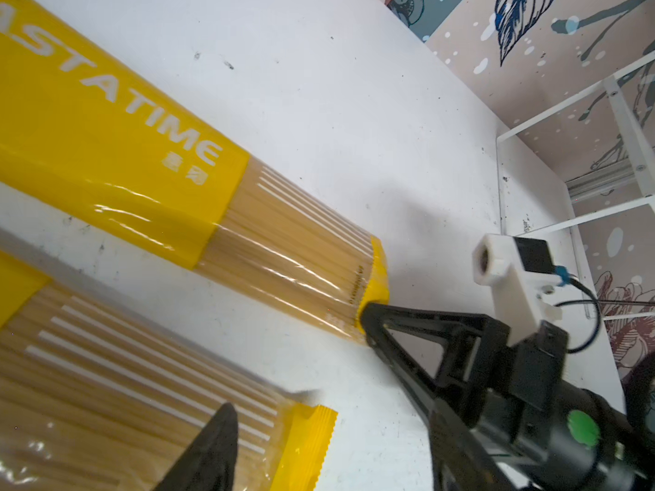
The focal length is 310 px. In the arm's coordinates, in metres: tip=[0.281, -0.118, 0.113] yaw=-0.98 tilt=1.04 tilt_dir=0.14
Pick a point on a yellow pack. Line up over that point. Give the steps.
Yellow pack: at (12, 96)
Where the gripper would land: (215, 403)
Error right in the image ≈ -0.113 m
Error up in the image ≈ 0.115 m
Image right, in the arm's axes = (cos(yaw), sin(yaw)) = (cos(-0.98), sin(-0.98)) = (0.557, -0.830)
Image up, in the arm's axes = (-sin(yaw), cos(yaw)) = (0.830, 0.557)
Move = error right * image right + error up * image up = -0.113 * (0.557, -0.830) + 0.115 * (0.830, 0.557) = (0.033, 0.158) m
New position = tip + move = (0.281, -0.118) + (0.033, 0.158) = (0.314, 0.040) m
Distance to move = sqrt(0.033^2 + 0.158^2) = 0.161 m
Already lined up (within 0.02 m)? 0.161 >= 0.02, so no
